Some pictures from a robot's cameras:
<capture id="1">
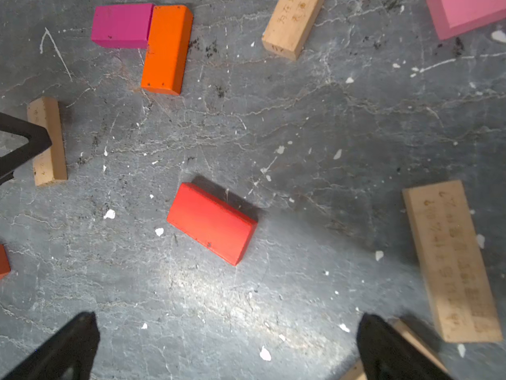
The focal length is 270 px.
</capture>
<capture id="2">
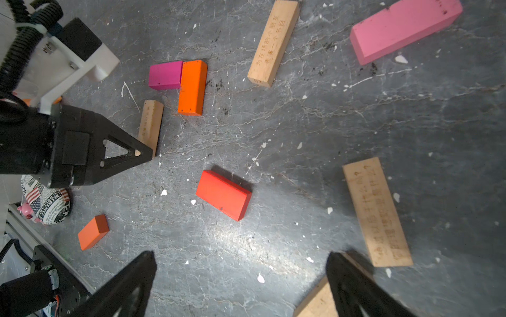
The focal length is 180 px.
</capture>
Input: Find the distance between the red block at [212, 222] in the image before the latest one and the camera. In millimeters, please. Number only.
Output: 186
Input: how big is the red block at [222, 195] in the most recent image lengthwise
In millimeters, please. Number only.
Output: 62
